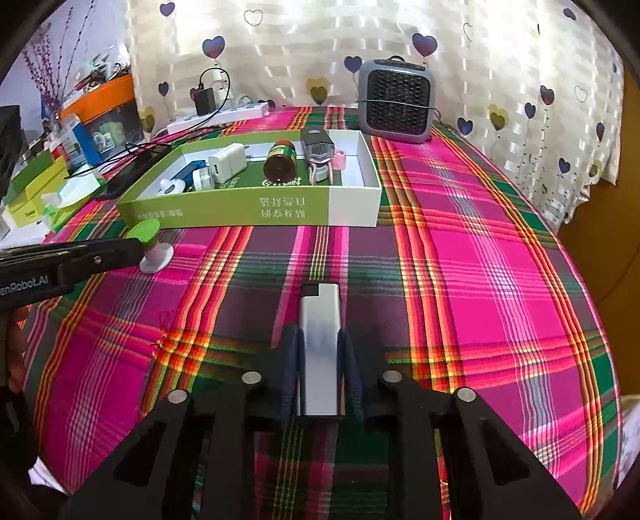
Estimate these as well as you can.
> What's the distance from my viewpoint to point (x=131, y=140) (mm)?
451
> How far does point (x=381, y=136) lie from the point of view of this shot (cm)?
33
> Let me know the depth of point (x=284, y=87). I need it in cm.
48
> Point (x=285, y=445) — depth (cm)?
9
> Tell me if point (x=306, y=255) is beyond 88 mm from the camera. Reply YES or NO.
YES
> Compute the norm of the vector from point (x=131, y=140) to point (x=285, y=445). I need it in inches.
29
